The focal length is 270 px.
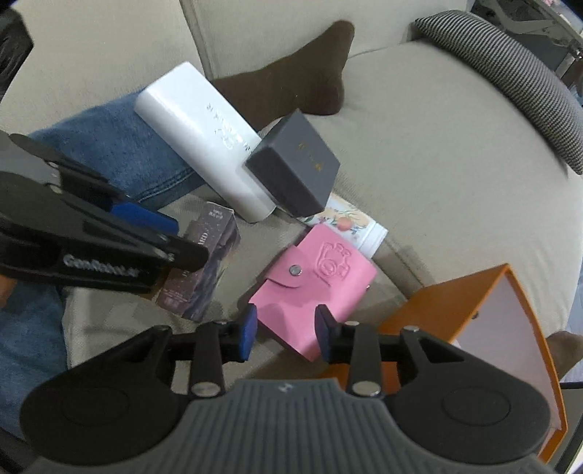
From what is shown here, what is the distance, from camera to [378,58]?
1.310 ft

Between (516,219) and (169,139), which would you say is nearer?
(169,139)

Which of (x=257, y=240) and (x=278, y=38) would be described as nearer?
(x=257, y=240)

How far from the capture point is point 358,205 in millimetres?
280

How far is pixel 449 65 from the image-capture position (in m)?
0.418

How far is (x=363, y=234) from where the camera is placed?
24.5 cm

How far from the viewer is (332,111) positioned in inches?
12.94

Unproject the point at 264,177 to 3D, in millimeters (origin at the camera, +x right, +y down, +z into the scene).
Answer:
(-19, -57, 220)

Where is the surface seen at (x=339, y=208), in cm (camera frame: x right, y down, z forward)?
(5.0, -3.8, 25.9)

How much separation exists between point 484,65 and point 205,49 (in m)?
0.584

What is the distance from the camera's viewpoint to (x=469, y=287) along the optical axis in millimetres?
156

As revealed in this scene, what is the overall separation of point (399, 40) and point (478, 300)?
626mm

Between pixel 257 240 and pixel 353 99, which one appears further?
pixel 353 99

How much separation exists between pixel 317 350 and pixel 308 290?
50 mm

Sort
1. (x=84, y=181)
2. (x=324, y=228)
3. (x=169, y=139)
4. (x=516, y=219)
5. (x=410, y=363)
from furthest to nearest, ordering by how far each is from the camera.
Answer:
(x=516, y=219)
(x=324, y=228)
(x=169, y=139)
(x=84, y=181)
(x=410, y=363)

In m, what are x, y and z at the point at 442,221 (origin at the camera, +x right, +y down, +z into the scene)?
(0.180, -0.030, 0.283)

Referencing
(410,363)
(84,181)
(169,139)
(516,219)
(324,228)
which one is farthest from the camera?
(516,219)

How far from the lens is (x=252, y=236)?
260 mm

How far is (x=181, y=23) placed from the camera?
225 millimetres

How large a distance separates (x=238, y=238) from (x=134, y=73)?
0.232m

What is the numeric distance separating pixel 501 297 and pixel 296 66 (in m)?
0.351

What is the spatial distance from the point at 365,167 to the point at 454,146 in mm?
166

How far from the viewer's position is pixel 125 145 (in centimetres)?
18.8
